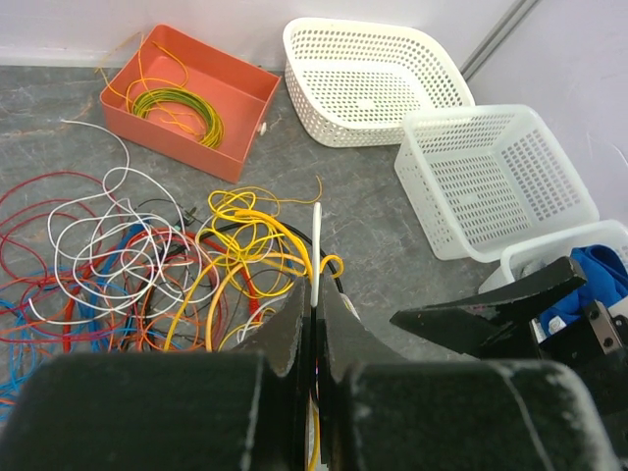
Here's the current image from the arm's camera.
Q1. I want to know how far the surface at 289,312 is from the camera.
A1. The depth is 10.2 cm.

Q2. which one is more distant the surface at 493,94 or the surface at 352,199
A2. The surface at 493,94, it's more distant.

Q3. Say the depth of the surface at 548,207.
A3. 74.1 cm from the camera.

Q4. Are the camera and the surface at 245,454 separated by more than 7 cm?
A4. no

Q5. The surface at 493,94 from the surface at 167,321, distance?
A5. Best guess: 83.9 cm.

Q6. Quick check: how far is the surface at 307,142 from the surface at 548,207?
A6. About 48.4 cm apart.

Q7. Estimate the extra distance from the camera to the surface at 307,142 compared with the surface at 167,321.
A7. Depth difference is 19.9 cm.

